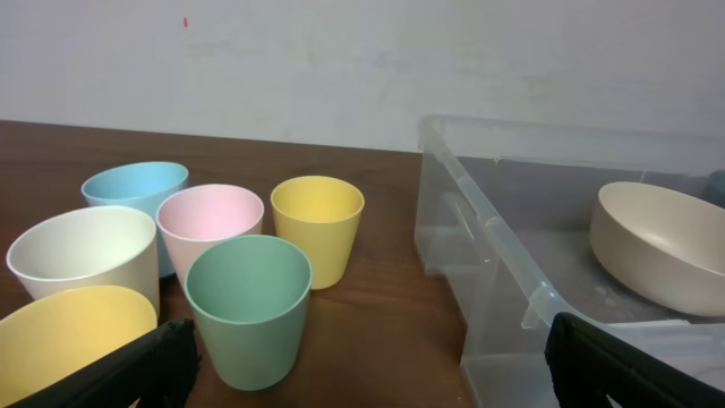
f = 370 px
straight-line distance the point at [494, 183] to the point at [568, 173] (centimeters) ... 8.2
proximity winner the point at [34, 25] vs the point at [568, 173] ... point at [568, 173]
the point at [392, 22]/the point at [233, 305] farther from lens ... point at [392, 22]
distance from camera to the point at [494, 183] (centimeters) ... 39.7
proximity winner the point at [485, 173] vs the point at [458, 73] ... point at [485, 173]
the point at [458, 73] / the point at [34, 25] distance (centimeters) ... 61.6
